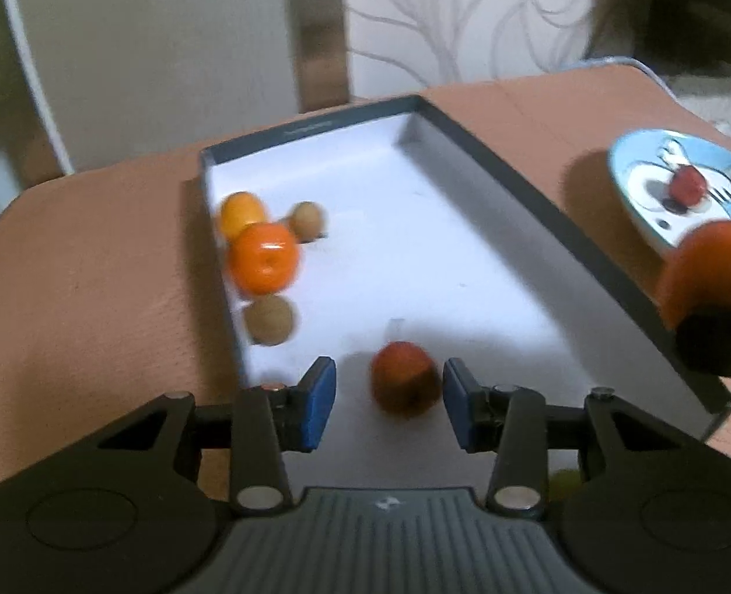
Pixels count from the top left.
Measure the straight-line distance from pixel x=609, y=320 to pixel x=248, y=158. In centimeters, please. A rough figure will do. Number only.
Answer: 26
Which is closer to the camera if you compare pixel x=198, y=65 and pixel x=576, y=230?
Answer: pixel x=576, y=230
Give me the range from the camera to pixel x=349, y=437. In centimeters, please. A rough figure will do. Number only.
Answer: 18
Give me the depth of pixel x=204, y=60. In centimeters, please. A rough figure will do. Number only.
Answer: 37
hey which is further back, pixel x=248, y=158 or pixel x=277, y=107
Answer: pixel x=277, y=107
What's the spatial distance between pixel x=277, y=107 and pixel x=349, y=437 (centimeters)? A rough figure will do. Number only.
Answer: 38
